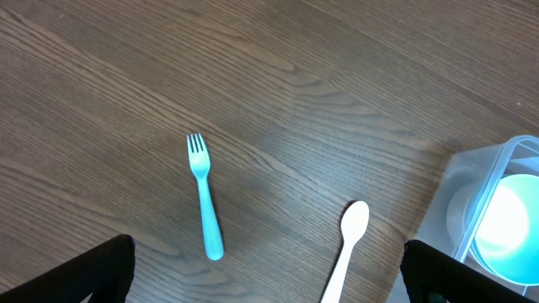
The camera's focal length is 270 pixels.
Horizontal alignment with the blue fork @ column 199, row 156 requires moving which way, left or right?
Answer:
Going by the photo, left.
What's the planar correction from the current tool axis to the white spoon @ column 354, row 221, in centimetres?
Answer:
It's 10.8 centimetres right and 16.0 centimetres down in the gripper's frame.
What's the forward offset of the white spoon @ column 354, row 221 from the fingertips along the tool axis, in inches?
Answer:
Roughly 8.0 inches.
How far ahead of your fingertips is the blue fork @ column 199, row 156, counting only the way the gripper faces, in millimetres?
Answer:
About 236 millimetres.
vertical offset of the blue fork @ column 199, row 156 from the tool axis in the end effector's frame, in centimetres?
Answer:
The up/down move of the end effector in its own frame that lines it up with the blue fork @ column 199, row 156 is 8.4 centimetres down.
